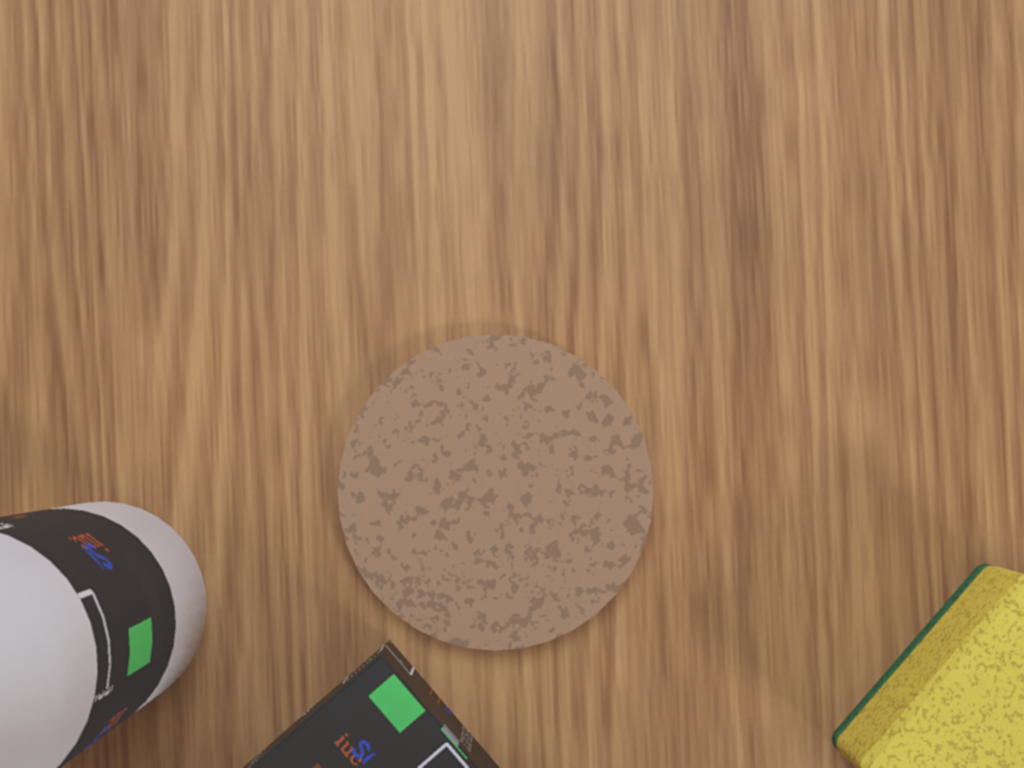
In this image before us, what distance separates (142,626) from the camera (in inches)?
14.23

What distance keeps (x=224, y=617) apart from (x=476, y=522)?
0.254 ft

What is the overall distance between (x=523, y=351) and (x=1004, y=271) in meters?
0.141

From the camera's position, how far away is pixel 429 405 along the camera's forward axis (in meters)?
0.434

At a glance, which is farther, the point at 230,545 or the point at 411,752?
the point at 230,545

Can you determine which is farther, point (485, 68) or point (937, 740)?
point (485, 68)

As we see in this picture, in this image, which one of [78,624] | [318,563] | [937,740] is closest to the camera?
[78,624]

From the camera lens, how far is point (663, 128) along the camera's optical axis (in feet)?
1.446

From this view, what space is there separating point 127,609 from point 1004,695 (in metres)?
0.224

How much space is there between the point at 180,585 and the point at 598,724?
125 mm

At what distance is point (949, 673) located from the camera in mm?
397

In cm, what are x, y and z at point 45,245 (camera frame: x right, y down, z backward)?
(-13.5, -4.0, -44.0)

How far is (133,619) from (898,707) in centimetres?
19.9

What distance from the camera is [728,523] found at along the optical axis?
1.434 ft

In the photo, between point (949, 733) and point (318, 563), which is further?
point (318, 563)

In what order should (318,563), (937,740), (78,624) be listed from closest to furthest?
(78,624) < (937,740) < (318,563)

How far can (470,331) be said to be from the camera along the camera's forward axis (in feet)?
1.440

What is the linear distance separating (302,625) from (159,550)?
0.052 meters

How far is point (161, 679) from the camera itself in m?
0.397

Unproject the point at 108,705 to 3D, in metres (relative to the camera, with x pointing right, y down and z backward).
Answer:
(-0.089, 0.071, -0.337)

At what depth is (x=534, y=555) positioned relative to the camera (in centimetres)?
43.3

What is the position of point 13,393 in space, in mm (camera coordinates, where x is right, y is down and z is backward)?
(-144, 3, -438)

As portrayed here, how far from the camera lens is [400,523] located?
43.3 centimetres
